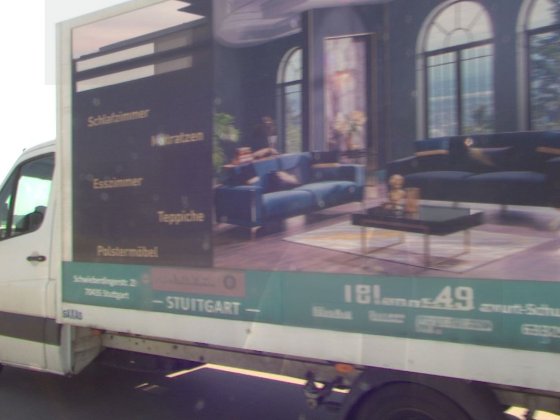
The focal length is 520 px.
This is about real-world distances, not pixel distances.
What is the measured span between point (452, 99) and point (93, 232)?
293cm

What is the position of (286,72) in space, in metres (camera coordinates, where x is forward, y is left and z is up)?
(2.90, -0.04, 0.74)

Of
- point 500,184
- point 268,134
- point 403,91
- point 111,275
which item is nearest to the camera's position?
point 500,184

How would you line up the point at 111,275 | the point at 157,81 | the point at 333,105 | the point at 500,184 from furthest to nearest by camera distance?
the point at 111,275
the point at 157,81
the point at 333,105
the point at 500,184

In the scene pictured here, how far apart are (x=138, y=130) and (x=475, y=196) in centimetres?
248

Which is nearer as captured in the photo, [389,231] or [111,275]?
[389,231]

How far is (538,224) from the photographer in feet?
7.39

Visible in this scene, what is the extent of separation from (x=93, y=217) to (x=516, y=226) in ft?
10.4

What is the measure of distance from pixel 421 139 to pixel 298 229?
0.79m

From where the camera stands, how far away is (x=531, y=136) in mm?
2263

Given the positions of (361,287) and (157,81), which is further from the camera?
(157,81)

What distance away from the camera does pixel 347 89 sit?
8.87 ft

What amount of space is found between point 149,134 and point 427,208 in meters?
1.90

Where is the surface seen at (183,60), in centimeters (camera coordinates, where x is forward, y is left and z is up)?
(331, 62, 92)

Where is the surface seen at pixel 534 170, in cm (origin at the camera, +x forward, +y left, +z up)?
(227, -112, 16)

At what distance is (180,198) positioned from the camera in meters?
3.29

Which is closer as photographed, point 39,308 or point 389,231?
point 389,231

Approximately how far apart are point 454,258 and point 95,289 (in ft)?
8.75

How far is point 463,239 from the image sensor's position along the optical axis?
2.41 metres

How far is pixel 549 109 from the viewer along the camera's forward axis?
225cm

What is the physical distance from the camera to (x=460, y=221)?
7.88 ft

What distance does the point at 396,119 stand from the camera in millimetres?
2562

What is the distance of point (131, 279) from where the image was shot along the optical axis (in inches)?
145
